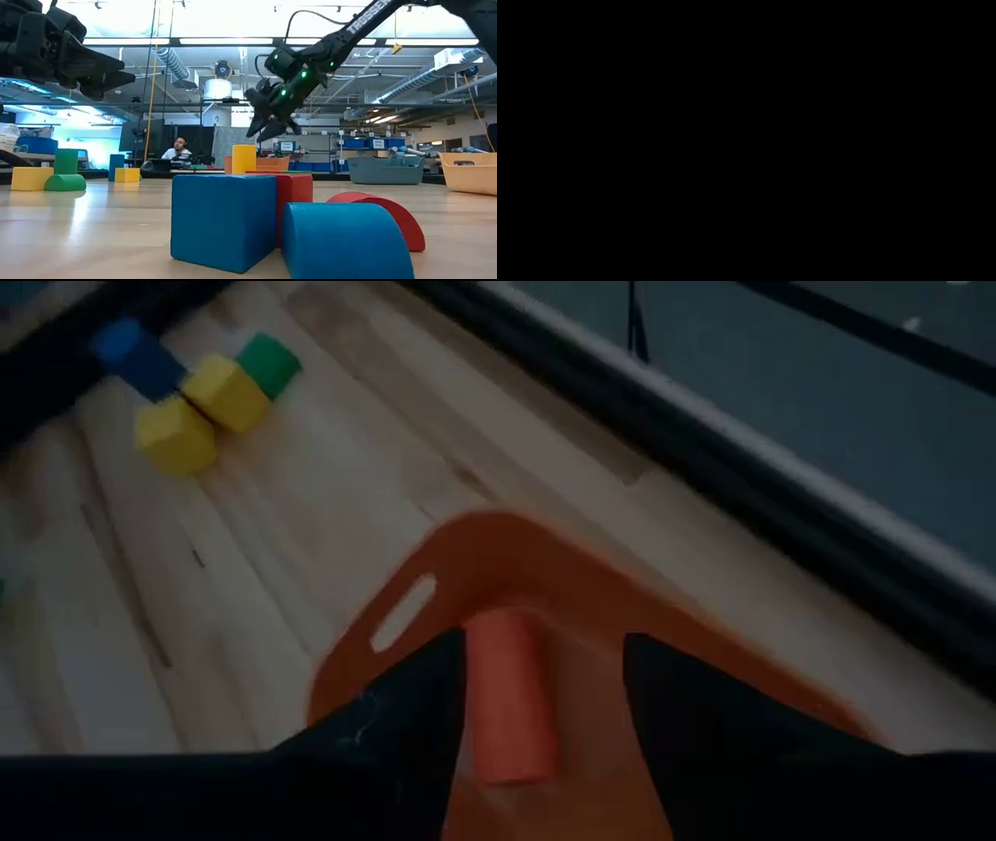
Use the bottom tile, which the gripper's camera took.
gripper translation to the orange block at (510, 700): left 0.01 m, then down 0.06 m, then forward 0.06 m
